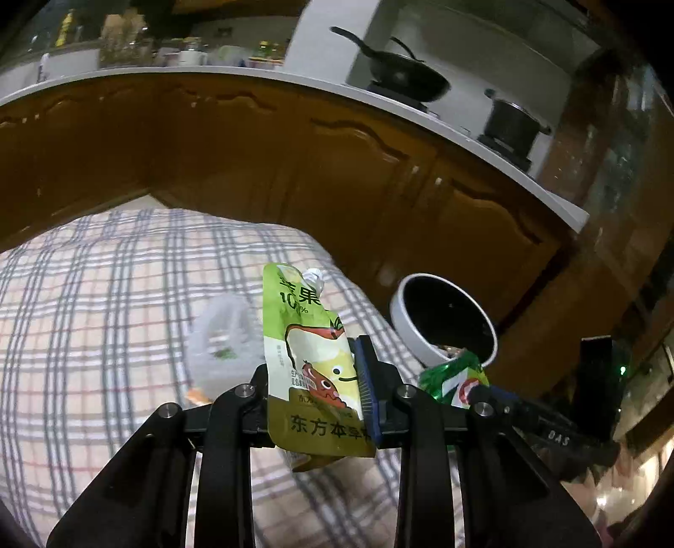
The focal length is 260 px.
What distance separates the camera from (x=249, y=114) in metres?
0.759

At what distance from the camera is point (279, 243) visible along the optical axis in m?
0.416

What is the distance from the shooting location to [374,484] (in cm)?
18.1

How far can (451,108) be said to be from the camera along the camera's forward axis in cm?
89.4

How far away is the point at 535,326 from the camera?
60.8cm

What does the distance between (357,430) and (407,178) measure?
69.7 cm

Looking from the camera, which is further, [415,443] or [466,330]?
[466,330]

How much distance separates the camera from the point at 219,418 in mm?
65

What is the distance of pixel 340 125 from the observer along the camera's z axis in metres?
0.663

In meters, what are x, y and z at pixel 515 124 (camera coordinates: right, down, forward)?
(0.640, -0.514, 0.578)

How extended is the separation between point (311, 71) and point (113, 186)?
1155 millimetres

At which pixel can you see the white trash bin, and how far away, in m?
(442,321), 0.476 m

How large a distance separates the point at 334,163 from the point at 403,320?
55.9 cm

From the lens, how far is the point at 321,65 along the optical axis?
830mm

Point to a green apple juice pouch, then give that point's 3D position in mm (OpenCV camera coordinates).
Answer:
(310, 350), at (-6, 31, 107)

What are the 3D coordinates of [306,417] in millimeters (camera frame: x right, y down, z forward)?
(-6, 47, 79)

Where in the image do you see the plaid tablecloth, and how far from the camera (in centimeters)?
(105, 295), 23.3 centimeters

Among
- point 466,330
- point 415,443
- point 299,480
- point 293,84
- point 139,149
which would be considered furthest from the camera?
point 139,149

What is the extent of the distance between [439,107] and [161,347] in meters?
1.296

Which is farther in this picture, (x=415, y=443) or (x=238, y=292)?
(x=238, y=292)
